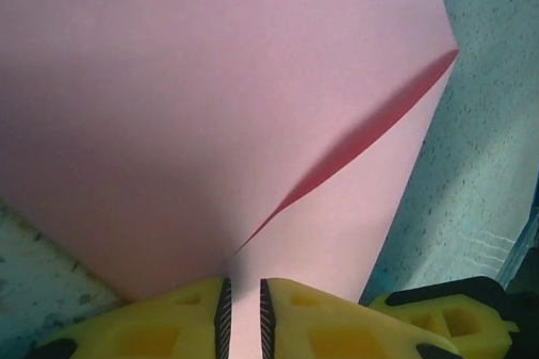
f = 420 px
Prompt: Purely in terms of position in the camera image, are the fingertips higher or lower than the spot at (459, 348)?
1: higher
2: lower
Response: 1

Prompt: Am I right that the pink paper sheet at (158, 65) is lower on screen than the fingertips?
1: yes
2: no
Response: 2

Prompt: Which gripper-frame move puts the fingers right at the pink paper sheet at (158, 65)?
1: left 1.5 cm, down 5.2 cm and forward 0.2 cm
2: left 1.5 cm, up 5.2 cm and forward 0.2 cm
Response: 2

